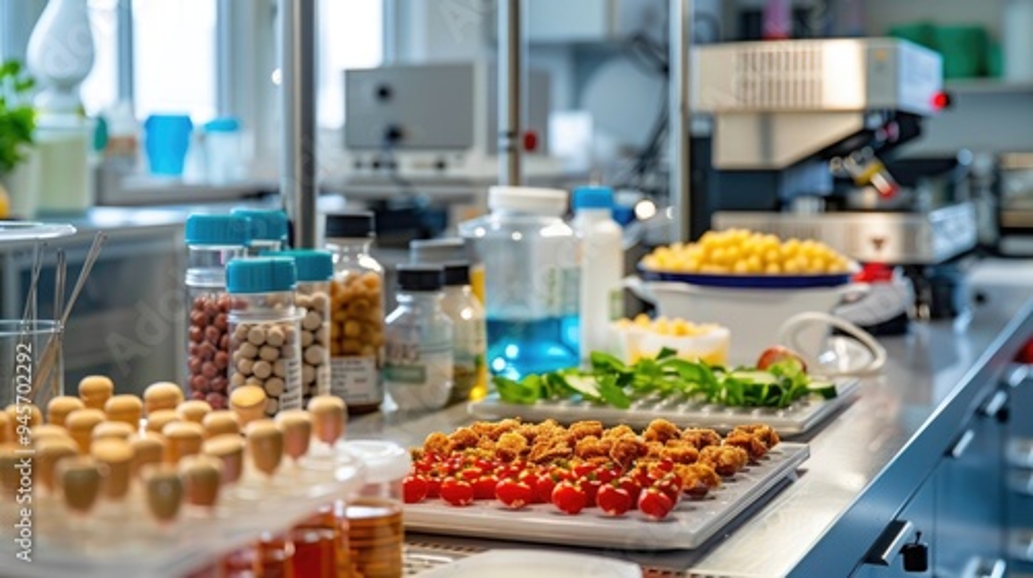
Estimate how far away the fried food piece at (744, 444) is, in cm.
128.0
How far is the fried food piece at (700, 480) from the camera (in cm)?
114.1
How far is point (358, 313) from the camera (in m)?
1.58
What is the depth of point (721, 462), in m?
1.21
